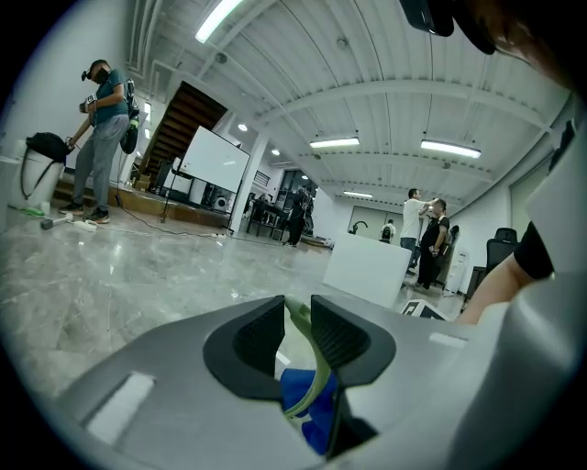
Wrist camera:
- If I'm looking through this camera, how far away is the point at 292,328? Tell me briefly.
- Roughly 0.57 m from the viewpoint.
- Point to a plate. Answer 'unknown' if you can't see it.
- unknown
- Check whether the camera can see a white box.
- yes
